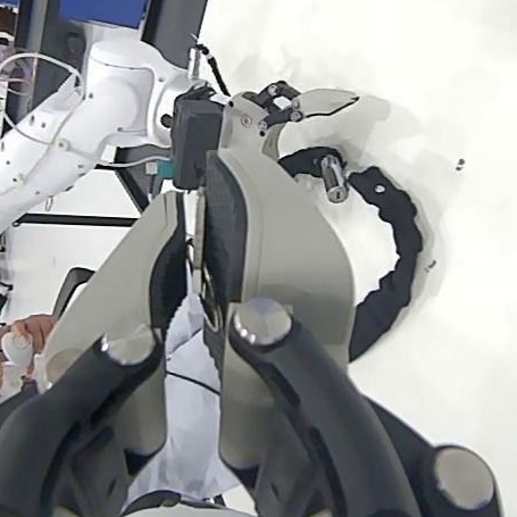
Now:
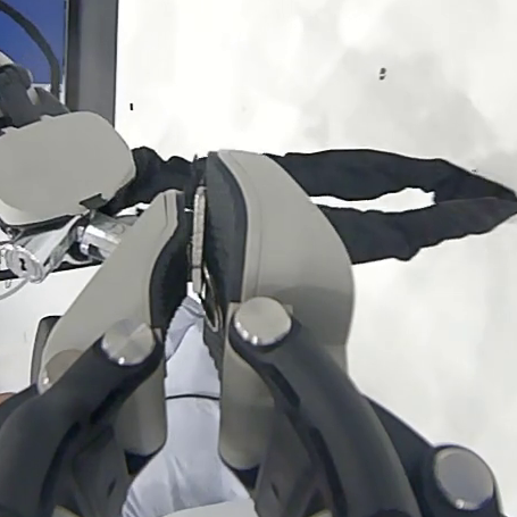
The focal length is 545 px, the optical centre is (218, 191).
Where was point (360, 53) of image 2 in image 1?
[445, 136]
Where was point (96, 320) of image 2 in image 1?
on the gripper
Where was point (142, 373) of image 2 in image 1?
on the gripper
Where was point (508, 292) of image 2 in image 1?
out of view
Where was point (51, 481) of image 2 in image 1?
on the gripper
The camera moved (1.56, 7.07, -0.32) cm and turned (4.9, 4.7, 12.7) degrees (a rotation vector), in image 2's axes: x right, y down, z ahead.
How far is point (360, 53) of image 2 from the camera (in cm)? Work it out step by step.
In image 1: (445, 136)
Lens distortion: small
Corrected for the turn = (445, 136) rotated by (-4.9, -4.7, -12.7) degrees = (381, 141)
Shift in y = 141 − 53 = 88 px
Pixels from centre = 141 − 191 = -50 px
Depth = (focal length × move down − pixels from centre × move ahead) ÷ shift = (545 × 7.07 − (-50) × (-0.32)) ÷ 88 = (3853.15 − 16) ÷ 88 = 3837.15 ÷ 88 = 43.6 cm
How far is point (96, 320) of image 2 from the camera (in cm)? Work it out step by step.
In image 1: it moves with the camera, so can't triangulate
Depth ≈ 9.1 cm
